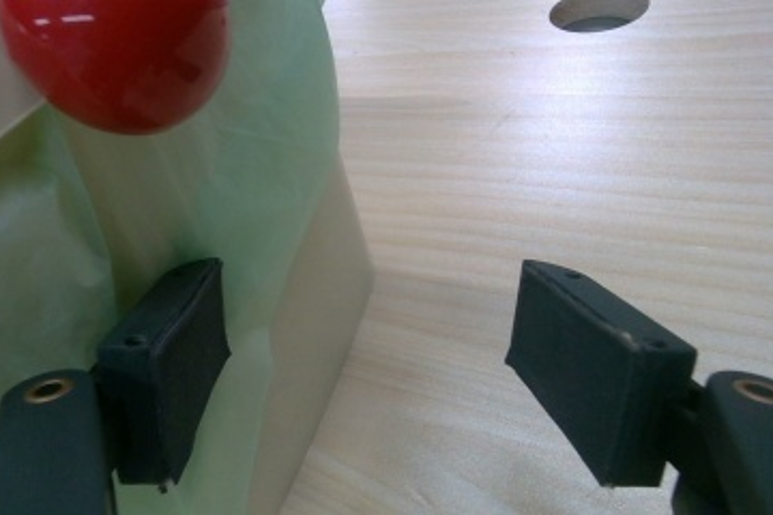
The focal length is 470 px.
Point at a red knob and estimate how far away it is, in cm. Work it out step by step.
Pixel: (123, 59)
Endpoints: (20, 67), (224, 67)
Apparent size = 224 - 20 = 204 px
Actual size ≈ 2.7 cm
Distance = focal length · actual size / apparent size = 470 · 2.7 / 204 = 6.2 cm
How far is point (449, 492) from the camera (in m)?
0.139
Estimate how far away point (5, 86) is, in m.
0.059
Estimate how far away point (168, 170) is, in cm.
8.2
